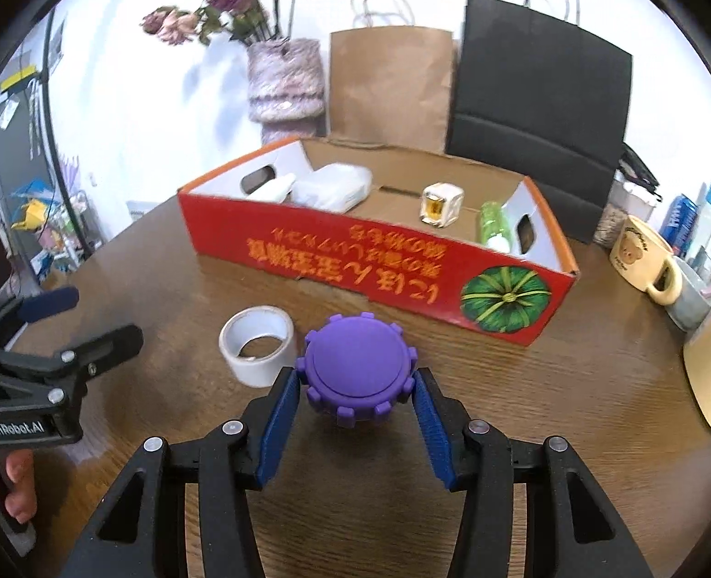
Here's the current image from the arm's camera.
Operator: Quick one: how much further out is the red box located at (373, 263) than the purple knob located at (360, 369)?
Robot: The red box located at (373, 263) is 7 cm farther back.
Operator: How far away from the viewer does the surface at (200, 352) sit?
Robot: Approximately 17 cm.
Operator: Say which is more distant from the camera: the surface at (523, 147) or the table located at (405, 515).
Robot: I think the surface at (523, 147).
